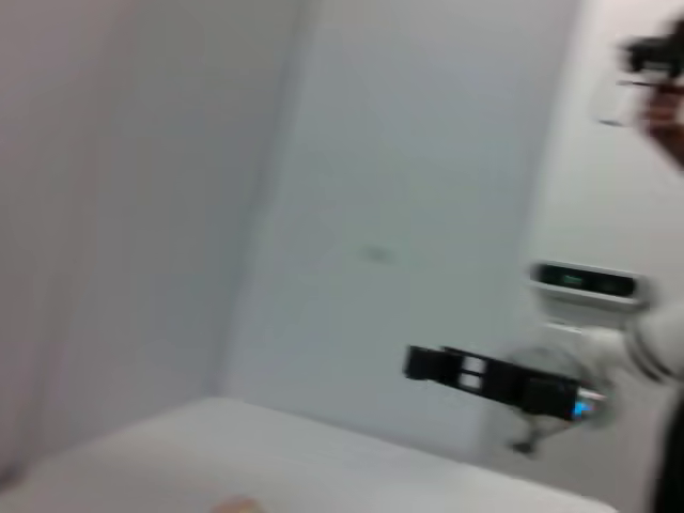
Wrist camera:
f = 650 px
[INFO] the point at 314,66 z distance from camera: 99 cm
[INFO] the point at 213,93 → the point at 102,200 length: 21 cm
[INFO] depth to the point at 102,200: 63 cm
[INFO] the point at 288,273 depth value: 98 cm
